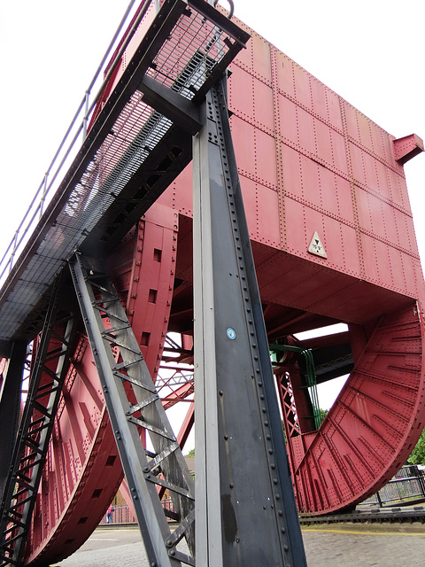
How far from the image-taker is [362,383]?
11781 mm

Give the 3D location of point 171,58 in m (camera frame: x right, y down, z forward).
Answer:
(-0.44, -2.41, 4.65)

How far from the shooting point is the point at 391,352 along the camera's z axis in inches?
448

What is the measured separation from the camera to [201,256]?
155 inches

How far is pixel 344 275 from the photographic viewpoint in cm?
958

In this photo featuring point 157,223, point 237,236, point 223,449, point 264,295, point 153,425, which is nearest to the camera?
point 223,449

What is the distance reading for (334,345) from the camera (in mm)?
16984

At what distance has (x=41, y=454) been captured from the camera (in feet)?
25.1

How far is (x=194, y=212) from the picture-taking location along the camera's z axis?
14.2 ft

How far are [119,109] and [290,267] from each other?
521 cm

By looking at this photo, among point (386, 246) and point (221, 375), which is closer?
point (221, 375)

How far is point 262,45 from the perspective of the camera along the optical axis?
1020 centimetres

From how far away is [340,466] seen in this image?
11.6 metres

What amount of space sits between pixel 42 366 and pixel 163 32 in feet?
19.4

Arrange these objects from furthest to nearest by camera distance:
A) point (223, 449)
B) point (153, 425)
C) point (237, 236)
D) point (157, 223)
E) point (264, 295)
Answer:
point (264, 295) > point (157, 223) > point (153, 425) > point (237, 236) > point (223, 449)

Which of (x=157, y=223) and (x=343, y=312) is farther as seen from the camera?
(x=343, y=312)

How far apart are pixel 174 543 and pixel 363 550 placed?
5484 millimetres

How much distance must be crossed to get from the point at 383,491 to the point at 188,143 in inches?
572

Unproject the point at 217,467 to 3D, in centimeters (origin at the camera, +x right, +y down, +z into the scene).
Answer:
(3, 123, 291)

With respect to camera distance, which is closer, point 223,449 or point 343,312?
point 223,449

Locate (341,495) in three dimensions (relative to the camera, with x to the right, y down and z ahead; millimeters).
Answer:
(3367, 5542, 11383)

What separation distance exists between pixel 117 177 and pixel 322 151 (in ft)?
20.5

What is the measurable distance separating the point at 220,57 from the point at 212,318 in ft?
9.45
